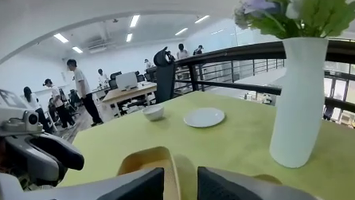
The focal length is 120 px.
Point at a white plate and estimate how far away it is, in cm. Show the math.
Pixel: (203, 117)
Edges: (184, 117), (224, 117)
Apparent size = 224 - 184 = 40 px
Real size ≈ 15.2 cm
Depth = focal length × real size / apparent size = 120 × 15.2 / 40 = 45.6 cm
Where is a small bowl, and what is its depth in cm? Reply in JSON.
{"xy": [154, 112], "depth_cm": 48.5}
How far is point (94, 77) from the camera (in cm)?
435.3
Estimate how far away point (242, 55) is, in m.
0.580
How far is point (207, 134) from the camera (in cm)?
35.3
